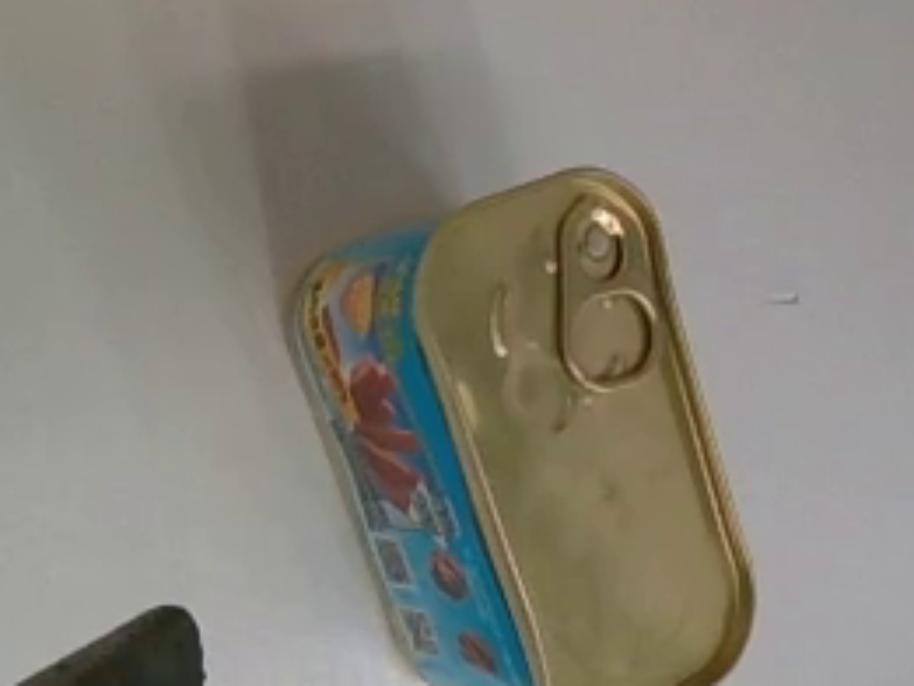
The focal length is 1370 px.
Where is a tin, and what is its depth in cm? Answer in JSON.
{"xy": [492, 358], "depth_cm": 23.0}
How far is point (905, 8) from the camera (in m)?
0.375
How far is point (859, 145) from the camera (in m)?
0.364
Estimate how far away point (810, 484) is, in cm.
35.5
